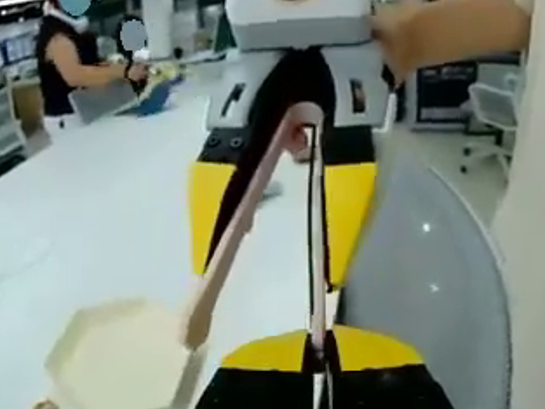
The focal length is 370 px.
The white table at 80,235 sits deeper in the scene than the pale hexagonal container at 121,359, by 0.28 m.
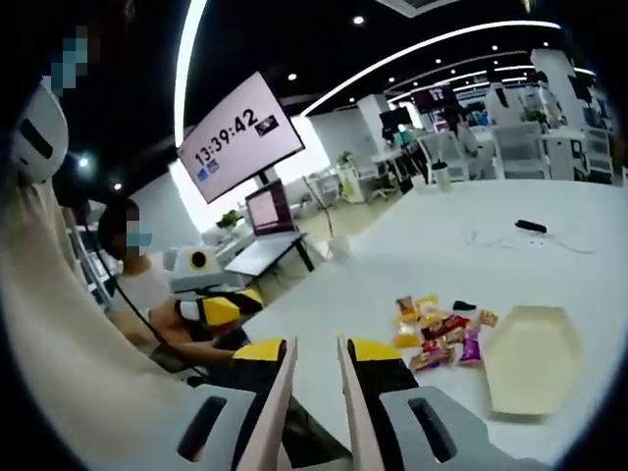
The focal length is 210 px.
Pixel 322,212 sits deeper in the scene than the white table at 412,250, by 4.13 m.
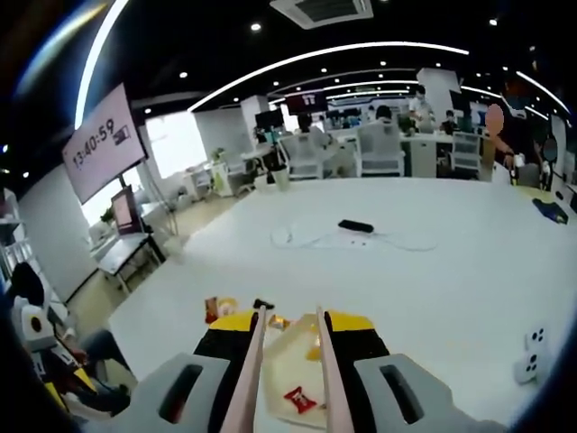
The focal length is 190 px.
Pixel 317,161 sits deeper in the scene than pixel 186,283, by 1.50 m.
